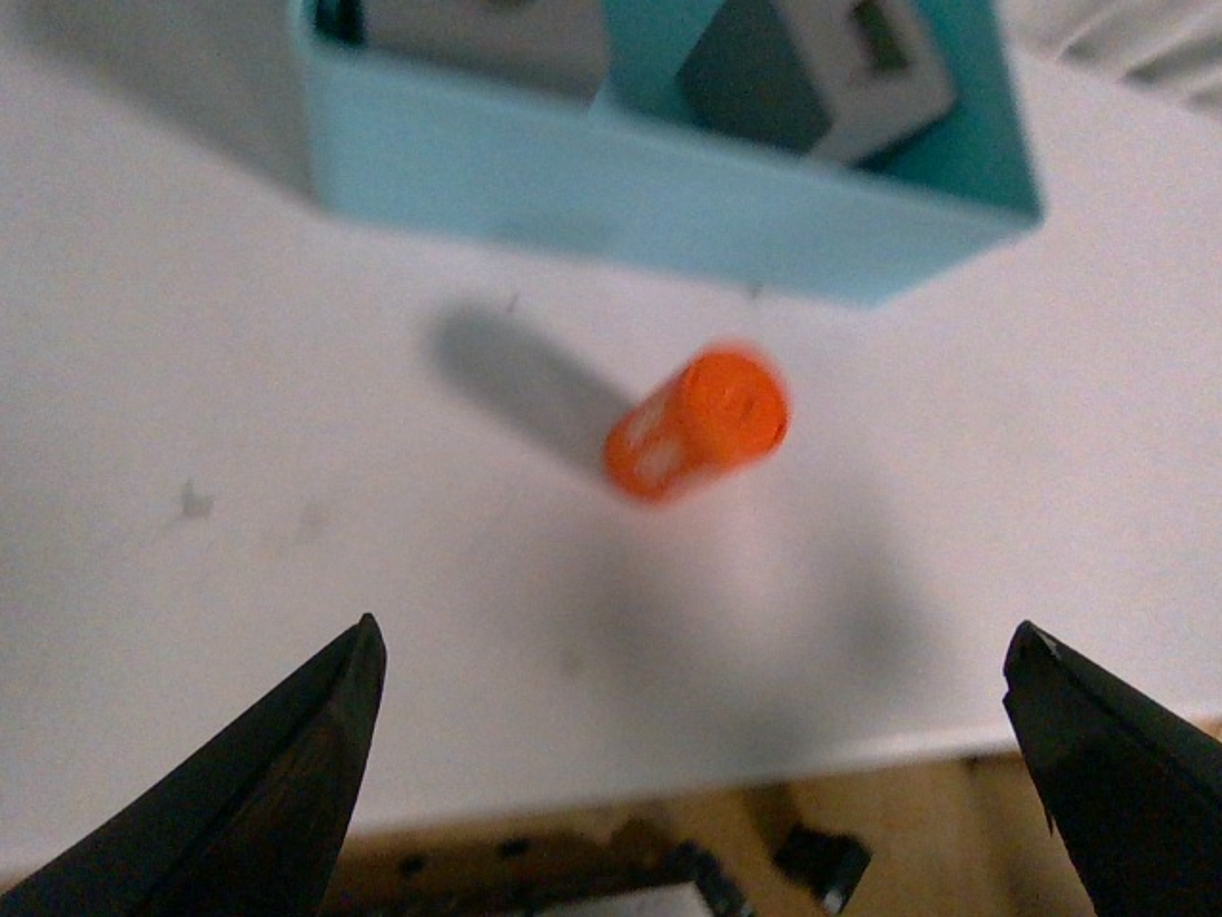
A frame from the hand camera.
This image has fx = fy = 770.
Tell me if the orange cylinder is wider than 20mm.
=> yep
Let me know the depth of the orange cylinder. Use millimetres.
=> 276mm
